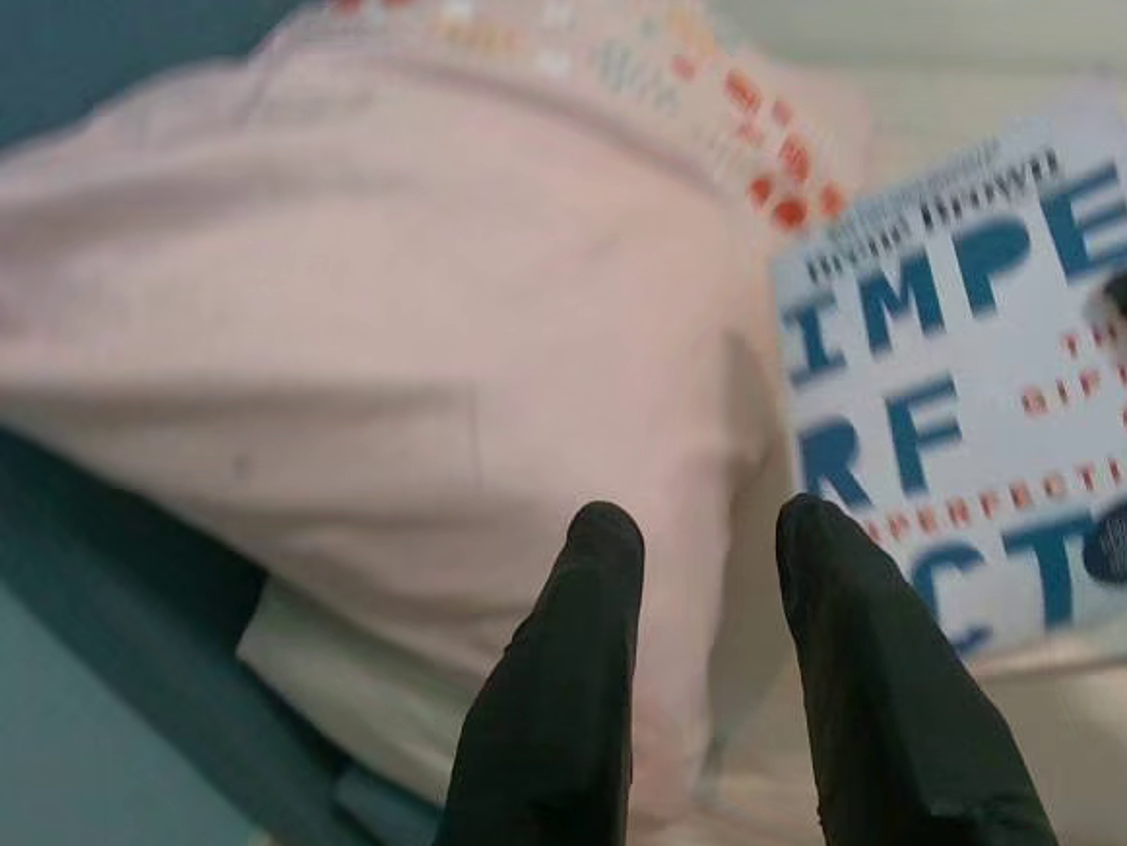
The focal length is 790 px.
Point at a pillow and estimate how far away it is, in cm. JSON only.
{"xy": [355, 303], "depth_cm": 28.5}
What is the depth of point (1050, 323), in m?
0.259
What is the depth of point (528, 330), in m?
0.311
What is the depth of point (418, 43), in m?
0.390
